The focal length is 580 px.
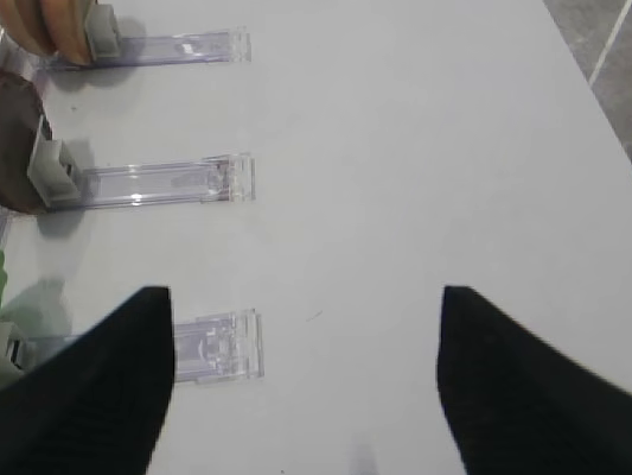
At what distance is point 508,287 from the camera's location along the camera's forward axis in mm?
363

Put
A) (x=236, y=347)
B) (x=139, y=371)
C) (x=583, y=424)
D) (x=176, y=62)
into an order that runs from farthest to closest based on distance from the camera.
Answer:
1. (x=176, y=62)
2. (x=236, y=347)
3. (x=139, y=371)
4. (x=583, y=424)

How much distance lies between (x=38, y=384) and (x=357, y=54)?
450 millimetres

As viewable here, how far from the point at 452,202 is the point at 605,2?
1706 mm

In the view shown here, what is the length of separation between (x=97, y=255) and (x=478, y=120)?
292 mm

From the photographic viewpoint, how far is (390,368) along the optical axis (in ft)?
1.096

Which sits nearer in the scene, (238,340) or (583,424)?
(583,424)

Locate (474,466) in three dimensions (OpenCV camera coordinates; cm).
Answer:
(2.8, 4.0, 10.5)

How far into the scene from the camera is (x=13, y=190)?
13.49 inches

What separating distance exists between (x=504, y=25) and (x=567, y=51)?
0.192ft

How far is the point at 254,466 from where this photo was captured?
30.6 cm

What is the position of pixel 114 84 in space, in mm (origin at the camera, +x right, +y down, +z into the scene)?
(-165, -125, 468)

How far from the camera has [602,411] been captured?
0.075 m

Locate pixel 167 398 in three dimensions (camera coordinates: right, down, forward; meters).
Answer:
(-0.030, 0.032, 0.119)

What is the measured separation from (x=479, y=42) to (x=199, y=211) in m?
0.286

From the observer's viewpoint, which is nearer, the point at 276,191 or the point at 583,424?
the point at 583,424

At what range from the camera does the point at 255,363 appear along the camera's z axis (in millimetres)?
335

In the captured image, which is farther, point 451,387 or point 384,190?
point 384,190

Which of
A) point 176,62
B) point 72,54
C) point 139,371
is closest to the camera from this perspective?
point 139,371

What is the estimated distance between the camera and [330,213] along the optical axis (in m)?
0.394

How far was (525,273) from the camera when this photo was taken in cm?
36.9

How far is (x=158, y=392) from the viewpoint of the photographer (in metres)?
0.111

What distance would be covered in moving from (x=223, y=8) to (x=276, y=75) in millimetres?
107
